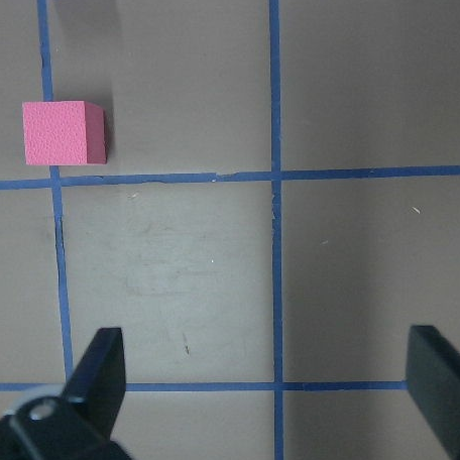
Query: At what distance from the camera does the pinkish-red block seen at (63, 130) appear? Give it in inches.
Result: 17.6
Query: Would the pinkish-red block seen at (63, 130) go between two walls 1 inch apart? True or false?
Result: false
